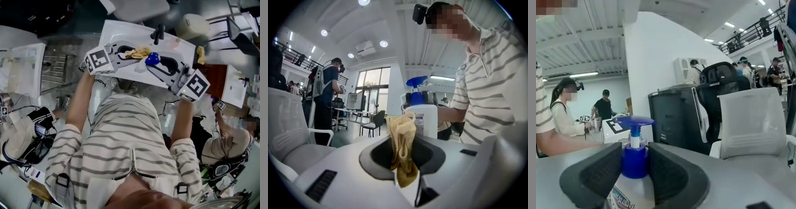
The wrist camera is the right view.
Estimate the distance between the camera and the spot at (598,28).
5.0 ft
Would the spot at (680,37) be farther from the viewpoint than the spot at (684,132)?
yes
State how much farther from the camera the spot at (681,67) is than the spot at (709,85).
5.4 ft
